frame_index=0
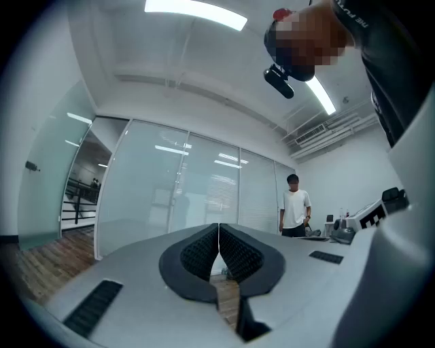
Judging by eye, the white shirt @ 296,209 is 1.41 metres from the camera.
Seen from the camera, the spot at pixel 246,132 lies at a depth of 2.44 metres.
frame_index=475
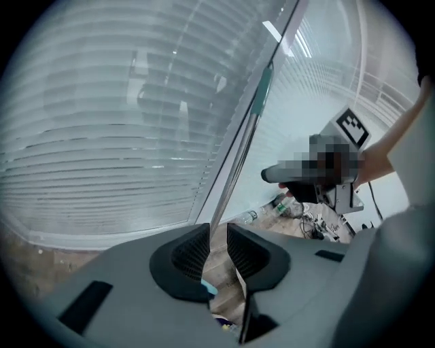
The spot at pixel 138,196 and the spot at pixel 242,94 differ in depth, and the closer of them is the spot at pixel 242,94.
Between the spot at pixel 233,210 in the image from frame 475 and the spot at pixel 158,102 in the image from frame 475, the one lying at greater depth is the spot at pixel 233,210 in the image from frame 475.
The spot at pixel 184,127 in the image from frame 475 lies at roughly 0.18 metres from the camera.
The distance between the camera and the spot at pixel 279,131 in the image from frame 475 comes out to 0.31 metres.
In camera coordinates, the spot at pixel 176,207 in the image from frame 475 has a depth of 0.36 metres.
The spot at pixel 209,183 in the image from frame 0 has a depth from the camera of 1.70 metres.
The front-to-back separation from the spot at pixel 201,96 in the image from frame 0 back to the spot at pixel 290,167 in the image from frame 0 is 0.64 metres.
